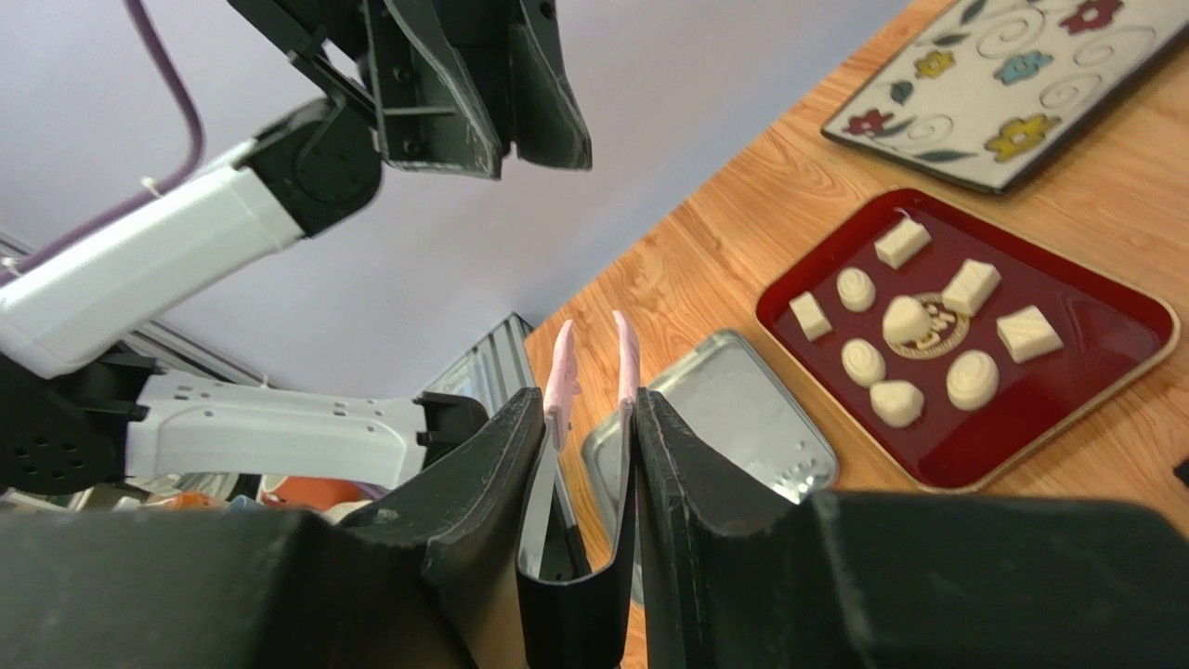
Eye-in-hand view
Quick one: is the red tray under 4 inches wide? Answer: no
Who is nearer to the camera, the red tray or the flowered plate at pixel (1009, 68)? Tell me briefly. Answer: The red tray is closer.
